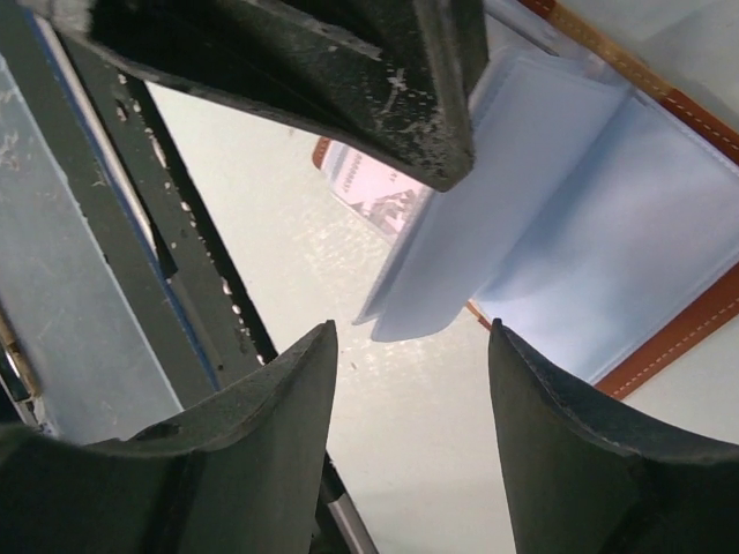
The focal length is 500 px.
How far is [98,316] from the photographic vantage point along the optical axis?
0.43 meters

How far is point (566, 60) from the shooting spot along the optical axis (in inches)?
5.19

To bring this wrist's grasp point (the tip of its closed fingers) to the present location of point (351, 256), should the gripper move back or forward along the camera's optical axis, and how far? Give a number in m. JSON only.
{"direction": "forward", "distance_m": 0.085}

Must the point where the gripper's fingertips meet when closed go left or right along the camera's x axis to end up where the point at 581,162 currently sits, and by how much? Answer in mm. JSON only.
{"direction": "right", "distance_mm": 52}

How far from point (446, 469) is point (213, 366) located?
0.17m

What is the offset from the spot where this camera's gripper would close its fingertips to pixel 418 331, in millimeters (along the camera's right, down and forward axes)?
(5, 2, 22)

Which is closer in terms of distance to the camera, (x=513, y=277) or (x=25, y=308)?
(x=513, y=277)

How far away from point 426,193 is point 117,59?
0.234 feet

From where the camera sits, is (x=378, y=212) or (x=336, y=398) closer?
(x=378, y=212)

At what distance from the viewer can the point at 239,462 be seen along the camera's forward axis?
0.07 m

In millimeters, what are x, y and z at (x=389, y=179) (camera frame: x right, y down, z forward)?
(8, -36, 185)

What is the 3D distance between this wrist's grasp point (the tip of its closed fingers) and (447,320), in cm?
3.2

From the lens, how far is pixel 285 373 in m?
0.10

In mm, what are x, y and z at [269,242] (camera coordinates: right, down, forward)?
(-52, -18, 267)

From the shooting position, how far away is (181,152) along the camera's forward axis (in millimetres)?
290

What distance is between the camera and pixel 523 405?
100mm

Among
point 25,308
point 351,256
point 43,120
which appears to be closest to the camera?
point 351,256

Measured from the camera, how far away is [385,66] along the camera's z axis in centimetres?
9.6

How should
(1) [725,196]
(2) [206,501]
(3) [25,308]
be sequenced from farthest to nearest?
(3) [25,308]
(1) [725,196]
(2) [206,501]

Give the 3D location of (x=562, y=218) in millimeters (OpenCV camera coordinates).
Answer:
(63, -19, 156)

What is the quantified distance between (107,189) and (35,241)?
0.16 meters

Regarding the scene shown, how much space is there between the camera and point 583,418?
3.08 inches

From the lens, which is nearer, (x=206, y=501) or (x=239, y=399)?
(x=206, y=501)

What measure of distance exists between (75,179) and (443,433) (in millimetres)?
310

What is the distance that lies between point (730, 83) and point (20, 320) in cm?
63.8

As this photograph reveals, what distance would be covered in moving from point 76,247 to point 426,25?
39.6cm

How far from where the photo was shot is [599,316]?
0.517ft
